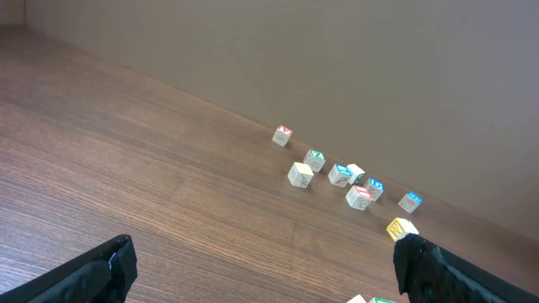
Prompt: How wide is the pale cube located at x=300, y=173 where the fingers would close on it (centimetres)? Format: JSON
Response: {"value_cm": 3.6}

Prompt: depth from camera for the pale cube located at x=300, y=173
Use centimetres. Format: JSON
Response: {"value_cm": 46.0}

